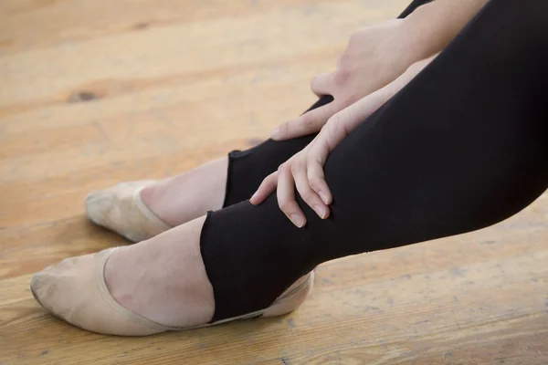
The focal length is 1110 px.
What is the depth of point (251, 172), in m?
0.998
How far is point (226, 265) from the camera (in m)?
0.900
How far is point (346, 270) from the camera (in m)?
1.033
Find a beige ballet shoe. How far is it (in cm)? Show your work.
Pixel: (107, 314)
Edge pixels: (33, 295), (296, 306)
Size in pixels = √((296 - 33)² + (306 - 295)²) = 263 px
Real size ≈ 22.5 cm
Distance from the camera = focal length · real size / size in pixels = 1110 · 22.5 / 263 = 95.0 cm
